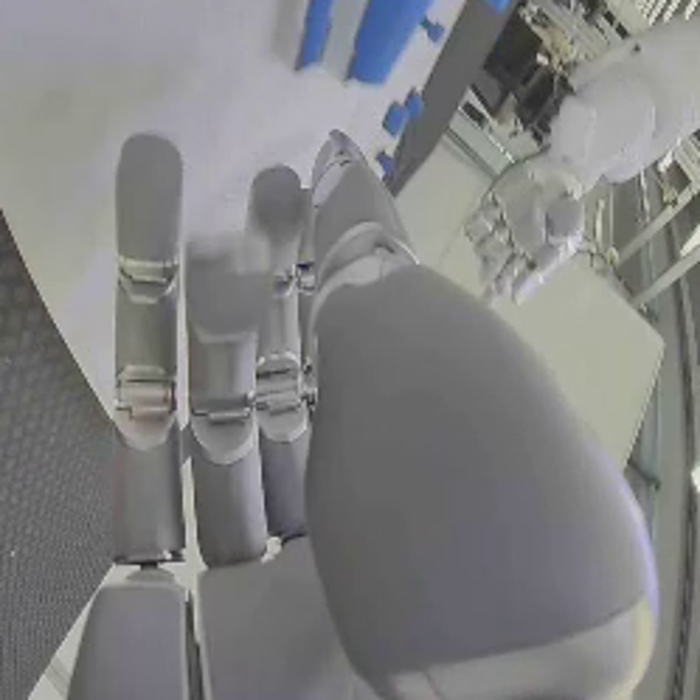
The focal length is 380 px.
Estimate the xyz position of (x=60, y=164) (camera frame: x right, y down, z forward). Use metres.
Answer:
(-0.085, -0.040, 0.087)

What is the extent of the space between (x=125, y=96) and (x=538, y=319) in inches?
50.67

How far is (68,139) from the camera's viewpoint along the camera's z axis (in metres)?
0.09

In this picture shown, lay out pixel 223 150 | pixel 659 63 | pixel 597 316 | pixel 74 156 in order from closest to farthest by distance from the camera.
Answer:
1. pixel 74 156
2. pixel 223 150
3. pixel 659 63
4. pixel 597 316

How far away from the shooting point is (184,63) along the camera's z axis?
0.10 m

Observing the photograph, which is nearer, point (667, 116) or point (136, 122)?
point (136, 122)

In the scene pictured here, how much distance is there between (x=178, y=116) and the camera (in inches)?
4.66

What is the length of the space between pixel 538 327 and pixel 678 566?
4.548 feet

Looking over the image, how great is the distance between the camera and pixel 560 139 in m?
0.32

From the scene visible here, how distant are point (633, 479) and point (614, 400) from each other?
918 millimetres

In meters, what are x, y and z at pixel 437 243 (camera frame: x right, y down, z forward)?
(0.291, -0.286, 1.223)

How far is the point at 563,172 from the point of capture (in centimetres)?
33.0

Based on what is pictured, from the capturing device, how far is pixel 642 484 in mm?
1678

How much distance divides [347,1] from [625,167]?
361mm

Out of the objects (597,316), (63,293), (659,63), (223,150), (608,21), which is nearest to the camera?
(63,293)

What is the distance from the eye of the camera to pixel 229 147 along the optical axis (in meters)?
0.16

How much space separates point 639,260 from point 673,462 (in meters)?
1.20

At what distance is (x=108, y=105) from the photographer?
3.53 inches

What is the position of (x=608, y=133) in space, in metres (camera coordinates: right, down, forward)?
(0.264, -0.174, 0.301)

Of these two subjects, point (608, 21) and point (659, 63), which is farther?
point (608, 21)

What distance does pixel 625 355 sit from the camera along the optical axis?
115.1 cm

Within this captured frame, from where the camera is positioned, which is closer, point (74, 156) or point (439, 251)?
point (74, 156)

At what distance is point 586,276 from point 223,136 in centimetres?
133.3
